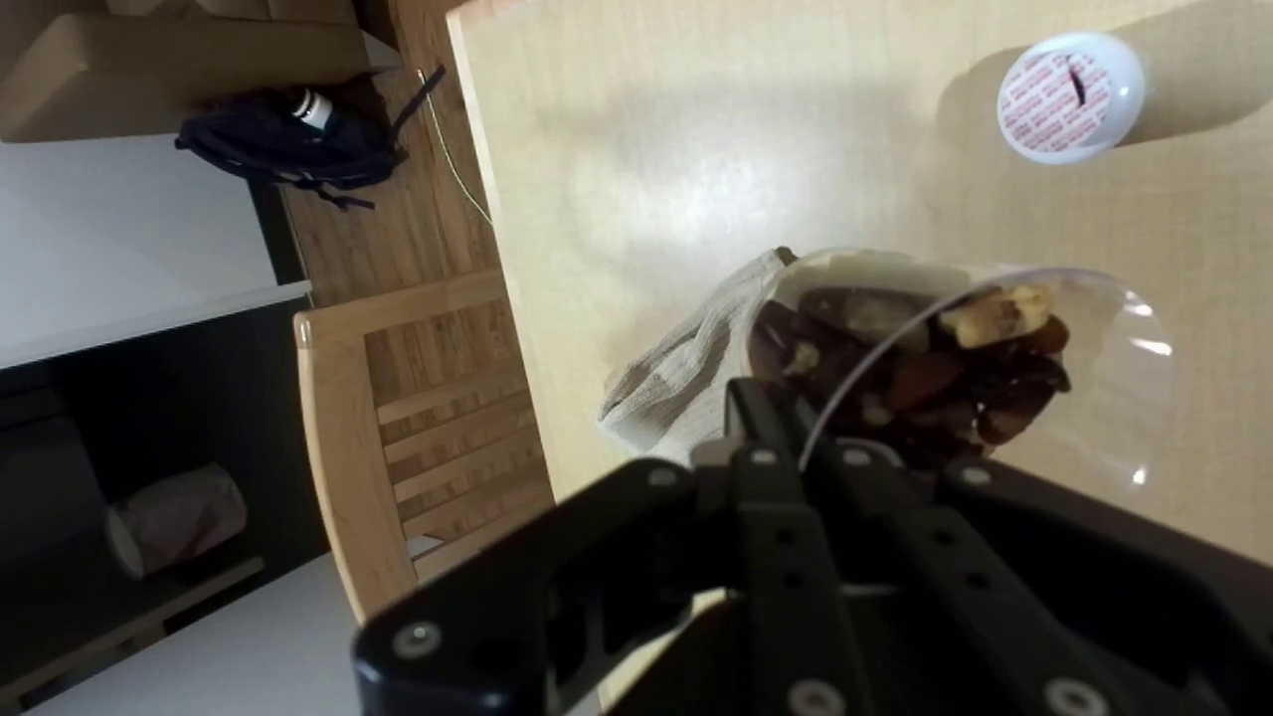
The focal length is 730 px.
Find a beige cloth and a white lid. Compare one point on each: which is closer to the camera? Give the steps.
Beige cloth: at (660, 414), depth ≈ 51.4 cm
White lid: at (1071, 90), depth ≈ 27.1 cm
Comparison: 27.1 < 51.4
Closer: white lid
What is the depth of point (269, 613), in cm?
217.8
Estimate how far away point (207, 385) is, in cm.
344.8
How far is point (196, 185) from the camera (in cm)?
223.7
